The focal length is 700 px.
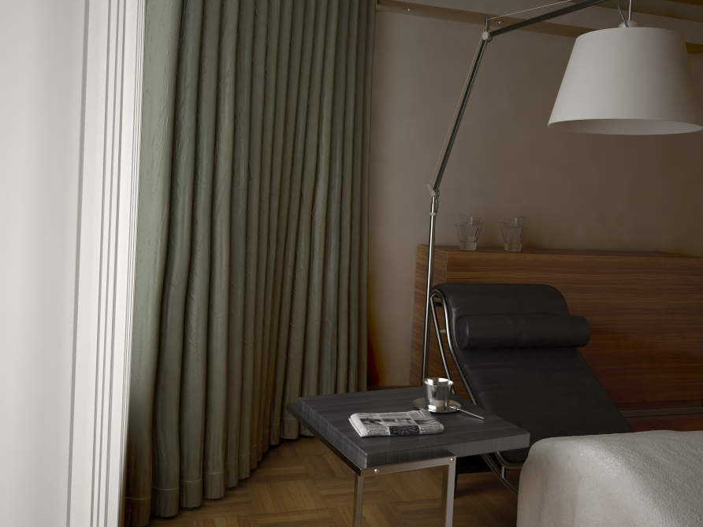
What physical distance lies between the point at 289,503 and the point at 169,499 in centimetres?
45

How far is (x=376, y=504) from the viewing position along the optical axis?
2.69m

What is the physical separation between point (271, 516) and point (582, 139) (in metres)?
2.83

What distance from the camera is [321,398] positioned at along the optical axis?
7.27 feet

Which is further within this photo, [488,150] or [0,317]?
[488,150]

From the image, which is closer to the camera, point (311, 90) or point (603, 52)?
point (603, 52)

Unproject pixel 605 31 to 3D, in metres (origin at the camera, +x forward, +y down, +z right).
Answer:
(1.94, -0.67, 0.73)

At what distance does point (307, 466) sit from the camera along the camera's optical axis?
3.02 m

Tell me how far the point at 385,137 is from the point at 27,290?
3.55m

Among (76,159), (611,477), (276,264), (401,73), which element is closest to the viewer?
(76,159)

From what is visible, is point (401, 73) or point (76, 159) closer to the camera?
point (76, 159)

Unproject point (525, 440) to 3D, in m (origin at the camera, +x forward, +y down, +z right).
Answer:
(1.99, 0.50, 0.49)

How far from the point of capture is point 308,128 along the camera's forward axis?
3114 mm

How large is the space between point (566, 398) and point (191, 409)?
140 centimetres

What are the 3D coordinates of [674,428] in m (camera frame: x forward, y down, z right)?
(3.74, 0.88, 1.72)

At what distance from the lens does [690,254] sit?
444 cm

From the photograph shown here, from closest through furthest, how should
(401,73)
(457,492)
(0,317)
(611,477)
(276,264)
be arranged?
1. (0,317)
2. (611,477)
3. (457,492)
4. (276,264)
5. (401,73)

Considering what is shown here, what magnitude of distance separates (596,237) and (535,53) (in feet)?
3.86

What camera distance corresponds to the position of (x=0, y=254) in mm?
317

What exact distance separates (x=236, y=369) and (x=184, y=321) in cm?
31

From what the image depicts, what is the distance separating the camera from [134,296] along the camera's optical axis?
2.14m

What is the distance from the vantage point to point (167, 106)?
2.27m

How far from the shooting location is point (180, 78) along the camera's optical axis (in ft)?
7.67
